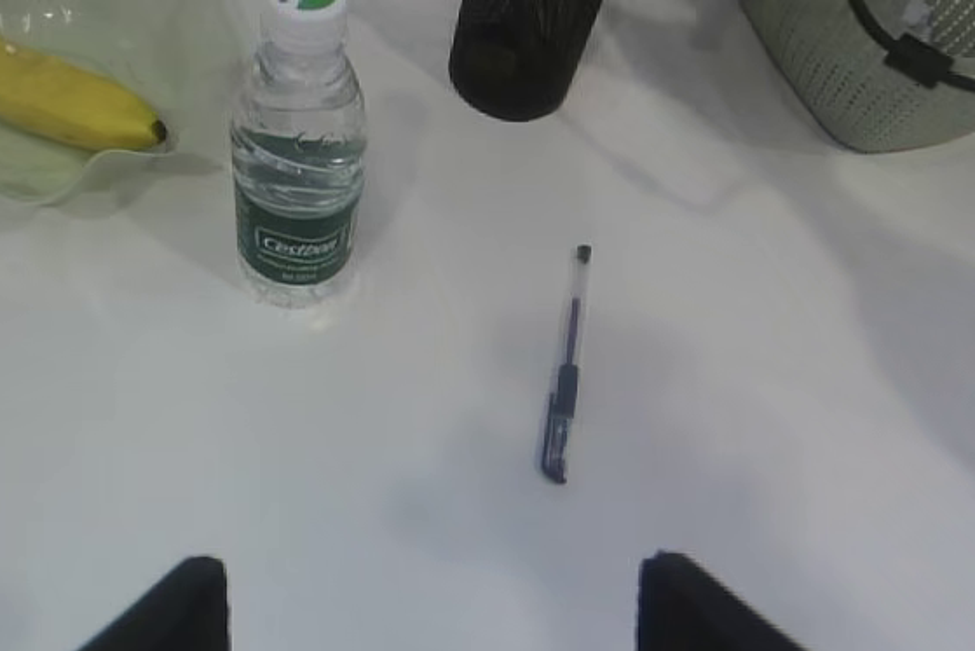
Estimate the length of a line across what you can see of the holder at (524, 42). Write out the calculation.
True size: about 8.1 cm
Edge pixels: (449, 61), (579, 61)
Apparent size = 579 - 449 = 130 px
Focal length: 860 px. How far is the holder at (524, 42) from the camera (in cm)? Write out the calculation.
Distance = focal length * true size / apparent size = 860 * 8.1 / 130 = 53.6 cm
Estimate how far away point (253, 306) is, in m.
0.450
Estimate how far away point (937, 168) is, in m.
0.578
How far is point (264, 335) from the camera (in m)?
0.443
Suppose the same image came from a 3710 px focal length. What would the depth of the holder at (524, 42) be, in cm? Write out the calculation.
Distance = focal length * true size / apparent size = 3710 * 8.1 / 130 = 231.2 cm
